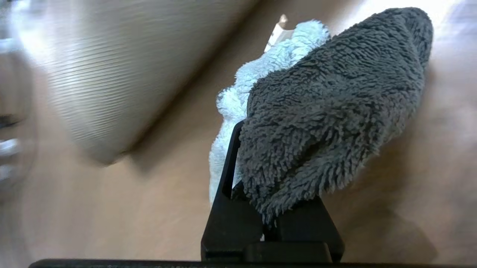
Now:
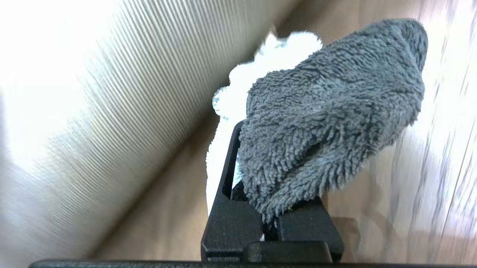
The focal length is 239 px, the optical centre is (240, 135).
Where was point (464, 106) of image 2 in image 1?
out of view
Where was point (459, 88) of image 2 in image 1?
out of view
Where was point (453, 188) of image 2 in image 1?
out of view
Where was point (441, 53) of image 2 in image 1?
out of view
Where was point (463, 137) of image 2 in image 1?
out of view
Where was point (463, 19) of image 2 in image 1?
out of view
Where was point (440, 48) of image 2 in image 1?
out of view
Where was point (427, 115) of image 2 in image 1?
out of view
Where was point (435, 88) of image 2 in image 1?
out of view
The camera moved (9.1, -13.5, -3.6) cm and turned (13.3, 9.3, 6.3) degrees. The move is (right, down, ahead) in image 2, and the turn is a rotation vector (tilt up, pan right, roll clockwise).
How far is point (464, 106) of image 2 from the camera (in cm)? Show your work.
Match in image 1: out of view, so can't triangulate
Estimated depth ≈ 14.0 cm
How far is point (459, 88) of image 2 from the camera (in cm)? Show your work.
Match in image 1: out of view, so can't triangulate
Estimated depth ≈ 14.2 cm
